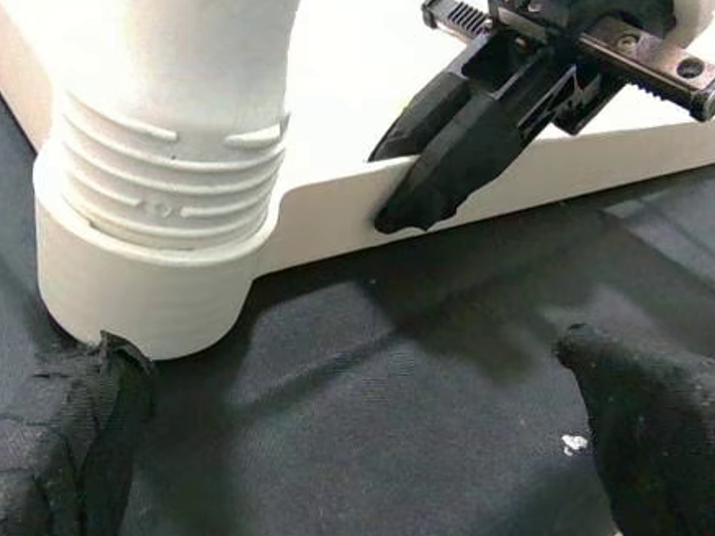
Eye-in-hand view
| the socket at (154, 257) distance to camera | 143 mm |
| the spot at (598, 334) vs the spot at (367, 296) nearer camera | the spot at (598, 334) |
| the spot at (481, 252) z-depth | 261 mm |
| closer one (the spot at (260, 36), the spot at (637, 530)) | the spot at (637, 530) |
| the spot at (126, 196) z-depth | 135 mm |
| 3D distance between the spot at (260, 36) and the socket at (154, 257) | 52 mm |
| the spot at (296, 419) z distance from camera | 171 mm |
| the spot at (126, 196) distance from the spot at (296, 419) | 72 mm |
